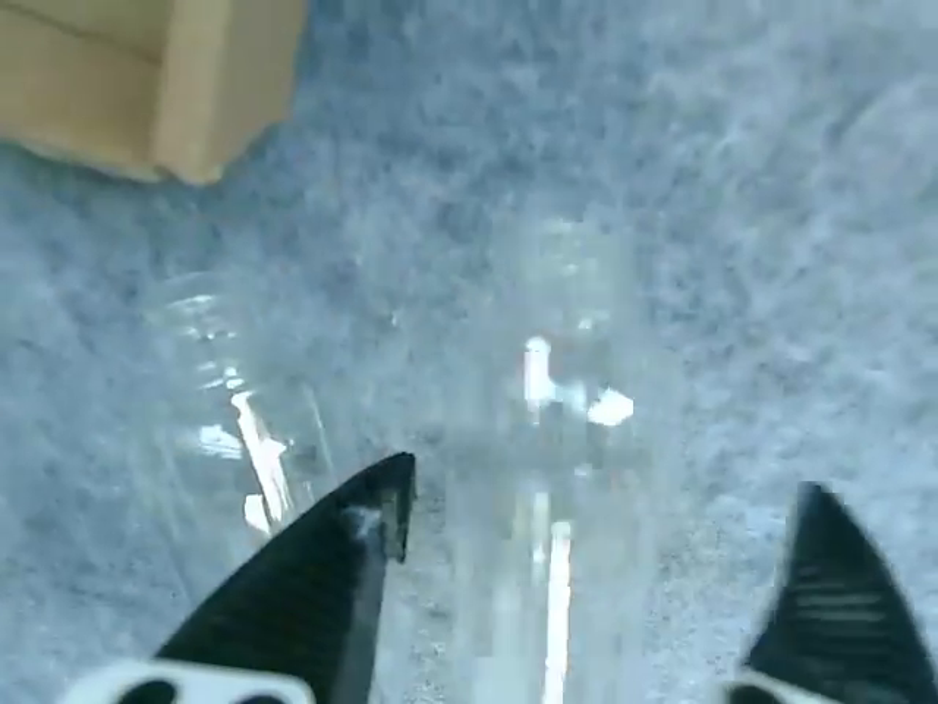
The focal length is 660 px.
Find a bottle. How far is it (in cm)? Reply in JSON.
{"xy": [554, 514], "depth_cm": 16.0}
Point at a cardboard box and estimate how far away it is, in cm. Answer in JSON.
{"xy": [135, 88], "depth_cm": 9.5}
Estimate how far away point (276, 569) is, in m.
0.092
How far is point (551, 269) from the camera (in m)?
0.128
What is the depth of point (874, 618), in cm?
8.3
